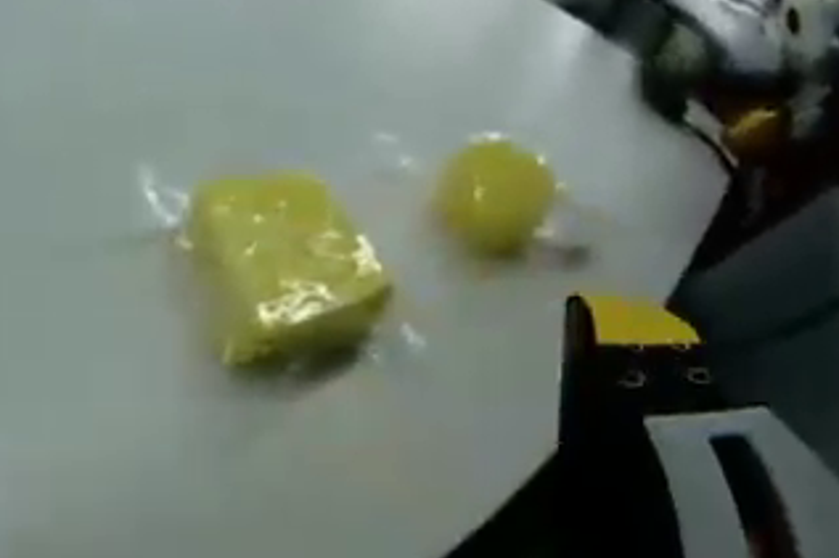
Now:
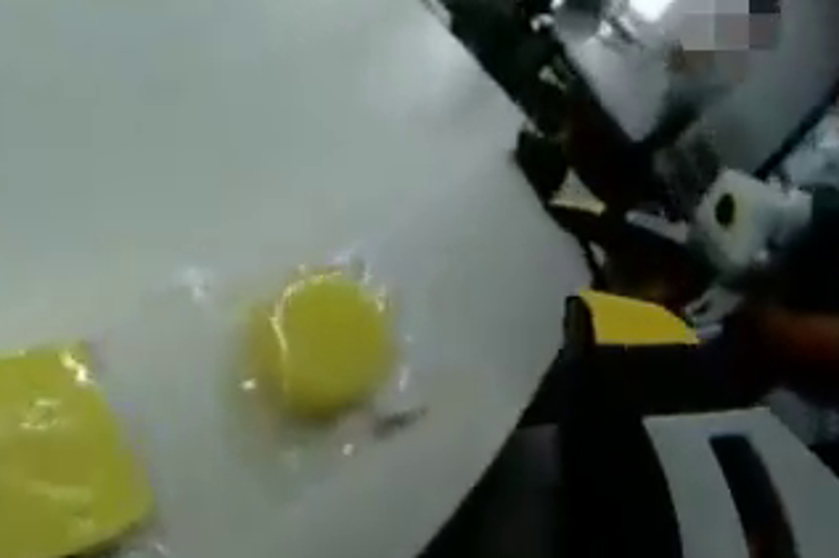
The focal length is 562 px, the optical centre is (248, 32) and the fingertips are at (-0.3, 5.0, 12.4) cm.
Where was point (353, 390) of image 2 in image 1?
[531, 214]
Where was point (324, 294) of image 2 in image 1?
[492, 147]
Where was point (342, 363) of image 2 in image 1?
[517, 193]
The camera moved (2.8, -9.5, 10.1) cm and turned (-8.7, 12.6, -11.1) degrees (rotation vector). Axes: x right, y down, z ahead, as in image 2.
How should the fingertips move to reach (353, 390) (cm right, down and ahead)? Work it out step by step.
In image 1: (531, 214)
Lens distortion: too large to triangulate
Depth by eye: about 24.2 cm
Right of the camera: about 5.4 cm
Down from the camera: about 18.4 cm
Offset = (right, down, depth) - fingertips = (5.4, 18.4, 24.2) - (-0.3, 5.0, 12.4) = (5.7, 13.4, 11.8) cm
Would closing now pinch that exact spot? no
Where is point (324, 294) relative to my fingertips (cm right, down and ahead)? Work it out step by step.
In image 1: (492, 147)
Lens distortion: significant, but it mostly cancels in the depth
Without the rotation = (492, 147) rotated by (8.7, -12.6, 11.1) degrees = (337, 85)
Disparity in y = 85 - 294 = -209 px
Pixels from centre = 85 - 32 = 53 px
Depth = (focal length * move down - pixels from centre * move ahead) / disparity = (562 * (-9.5) - 53 * 10.1) / (-209) = (-5339 - 535.3) / (-209) = -5874.3 / (-209) = 28.1 cm
Right of the camera: about 4.1 cm
Down from the camera: about 14.3 cm
Offset = (right, down, depth) - fingertips = (4.1, 14.3, 28.1) - (-0.3, 5.0, 12.4) = (4.4, 9.3, 15.7) cm
Would closing now pinch that exact spot? no
